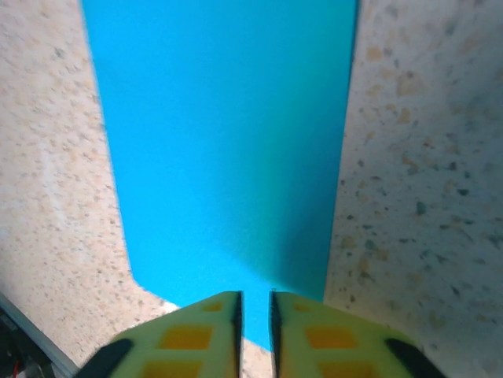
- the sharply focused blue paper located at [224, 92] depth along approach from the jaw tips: 26 mm
